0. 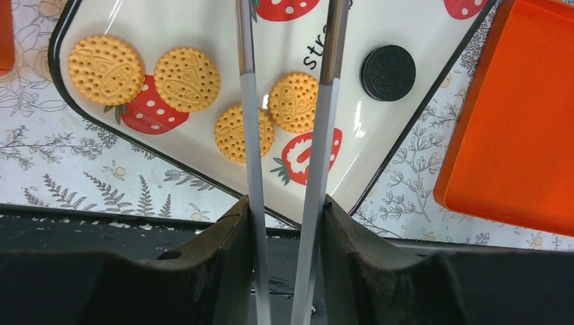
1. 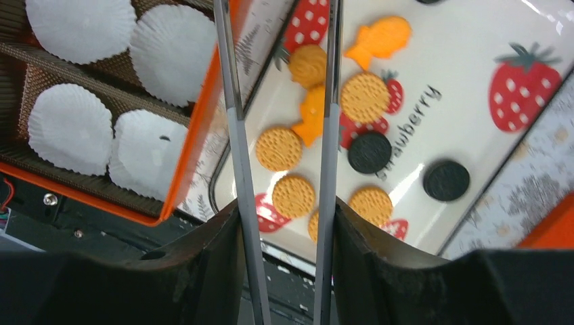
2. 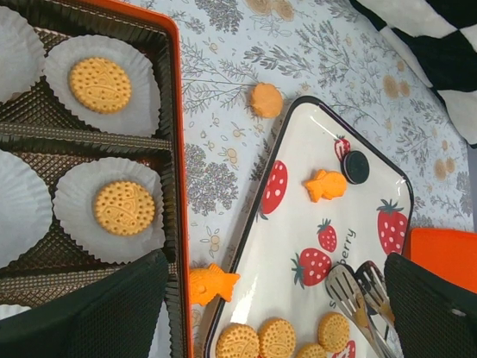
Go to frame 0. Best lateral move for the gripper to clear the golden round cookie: right.
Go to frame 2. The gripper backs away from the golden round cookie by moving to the right.
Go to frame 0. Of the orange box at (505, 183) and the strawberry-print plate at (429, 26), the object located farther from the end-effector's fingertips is the orange box.
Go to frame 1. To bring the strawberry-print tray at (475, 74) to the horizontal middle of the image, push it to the left.
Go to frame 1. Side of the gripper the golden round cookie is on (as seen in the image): right
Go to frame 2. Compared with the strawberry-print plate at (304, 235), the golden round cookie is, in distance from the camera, closer.
